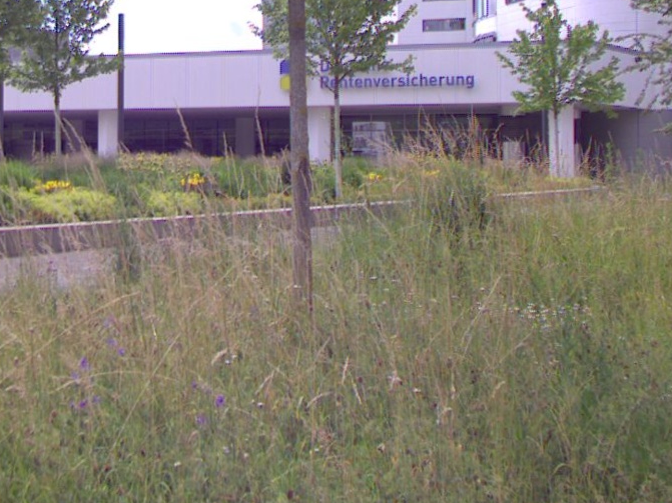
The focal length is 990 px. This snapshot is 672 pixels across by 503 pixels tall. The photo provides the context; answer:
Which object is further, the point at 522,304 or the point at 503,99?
the point at 503,99

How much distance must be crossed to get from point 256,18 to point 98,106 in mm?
25652

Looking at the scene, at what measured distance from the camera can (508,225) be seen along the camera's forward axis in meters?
8.87

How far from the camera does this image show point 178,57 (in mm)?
43741

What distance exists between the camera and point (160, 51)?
144 ft

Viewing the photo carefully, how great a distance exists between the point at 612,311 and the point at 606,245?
2.20 ft

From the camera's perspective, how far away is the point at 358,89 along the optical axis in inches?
1697

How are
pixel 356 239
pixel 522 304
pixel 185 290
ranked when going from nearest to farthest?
pixel 185 290 → pixel 522 304 → pixel 356 239

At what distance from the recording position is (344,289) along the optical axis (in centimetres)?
664

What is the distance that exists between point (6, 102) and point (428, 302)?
41115 millimetres

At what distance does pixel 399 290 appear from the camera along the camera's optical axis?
22.6ft

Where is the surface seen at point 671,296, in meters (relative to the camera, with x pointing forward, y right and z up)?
(7.41, 2.18, -0.26)

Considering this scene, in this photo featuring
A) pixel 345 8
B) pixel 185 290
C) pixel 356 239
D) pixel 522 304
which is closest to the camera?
pixel 185 290

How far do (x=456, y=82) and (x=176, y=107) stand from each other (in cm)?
1309

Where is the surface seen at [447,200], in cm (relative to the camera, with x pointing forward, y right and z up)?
(930, 95, 45)

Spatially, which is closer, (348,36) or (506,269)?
(506,269)

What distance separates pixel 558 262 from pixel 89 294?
11.3 ft

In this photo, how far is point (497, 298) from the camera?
6.60 metres

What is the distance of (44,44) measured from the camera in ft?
71.3

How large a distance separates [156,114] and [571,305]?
47191mm

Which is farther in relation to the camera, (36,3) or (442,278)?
(36,3)

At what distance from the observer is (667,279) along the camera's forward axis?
778 cm

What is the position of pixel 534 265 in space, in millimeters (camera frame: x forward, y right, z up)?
(7531, 1343, -78)
